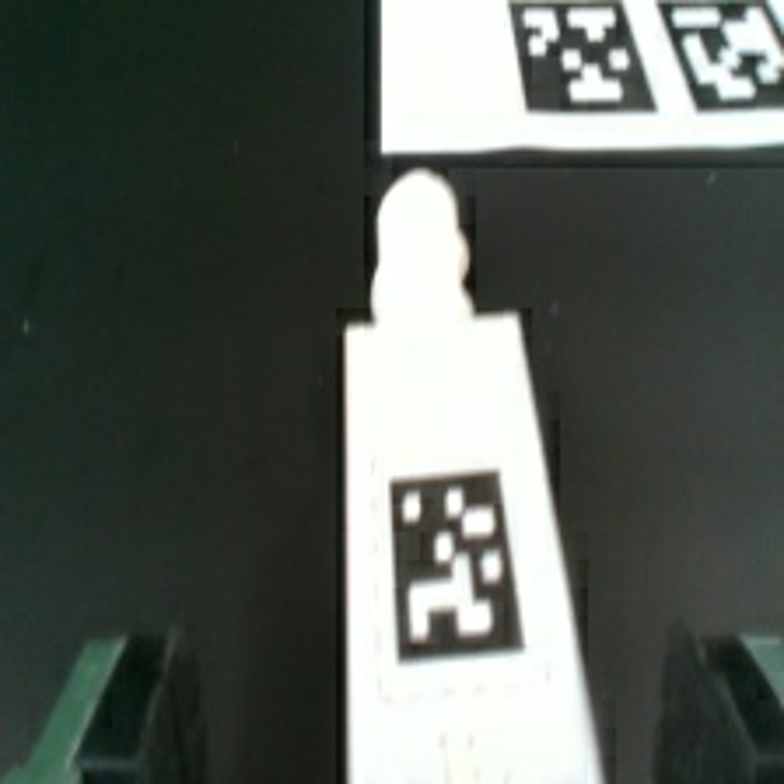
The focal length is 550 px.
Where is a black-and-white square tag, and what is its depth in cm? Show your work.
Location: (453, 565)
Opposite edges: (395, 570), (510, 560)
Span in pixels = √((510 - 395)² + (570 - 560)²) = 115 px
True span ≈ 1.9 cm
Distance from the camera = focal length · true span / span in pixels = 550 · 1.9 / 115 = 9.1 cm
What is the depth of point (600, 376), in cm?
15.2
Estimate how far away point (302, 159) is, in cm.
19.1
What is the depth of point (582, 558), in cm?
13.0
